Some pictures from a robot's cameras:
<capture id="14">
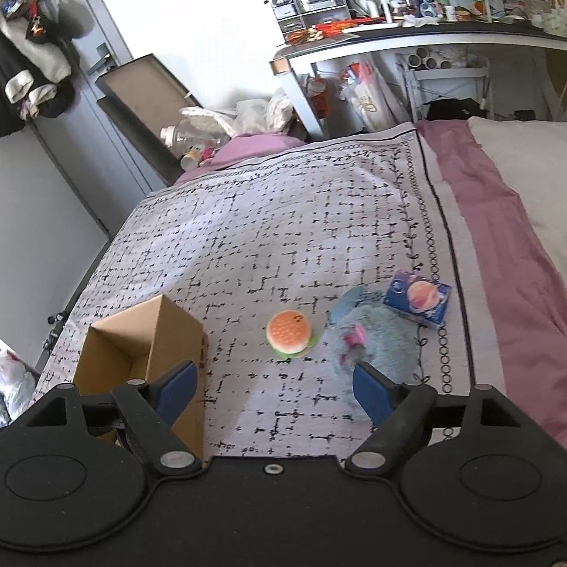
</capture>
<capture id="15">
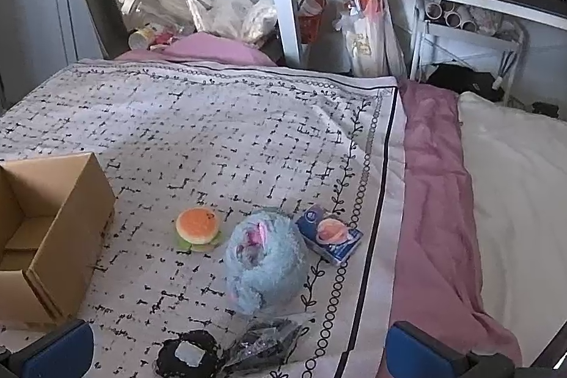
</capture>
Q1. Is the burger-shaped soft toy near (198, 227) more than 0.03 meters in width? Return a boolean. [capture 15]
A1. true

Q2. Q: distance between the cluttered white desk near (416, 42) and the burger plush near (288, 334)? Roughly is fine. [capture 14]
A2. I'd say 0.67 meters.

